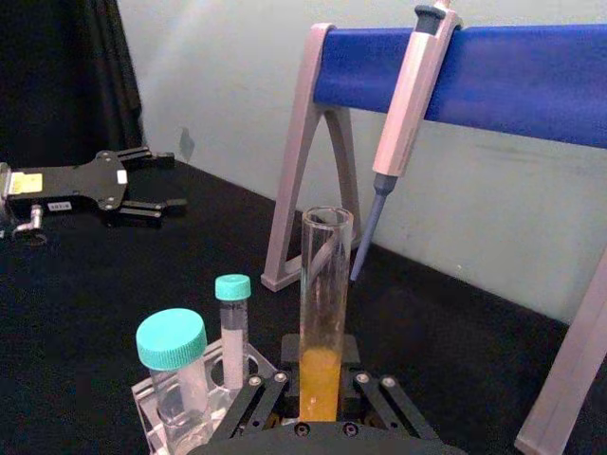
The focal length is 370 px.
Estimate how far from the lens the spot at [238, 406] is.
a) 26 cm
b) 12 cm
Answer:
b
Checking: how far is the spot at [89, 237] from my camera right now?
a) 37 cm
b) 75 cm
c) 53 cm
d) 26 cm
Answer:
c
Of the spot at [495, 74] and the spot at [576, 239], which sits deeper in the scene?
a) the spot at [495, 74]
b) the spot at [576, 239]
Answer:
b
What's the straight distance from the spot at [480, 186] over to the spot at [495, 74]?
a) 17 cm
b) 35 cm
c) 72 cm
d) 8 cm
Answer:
a
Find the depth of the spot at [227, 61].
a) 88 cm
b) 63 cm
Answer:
b
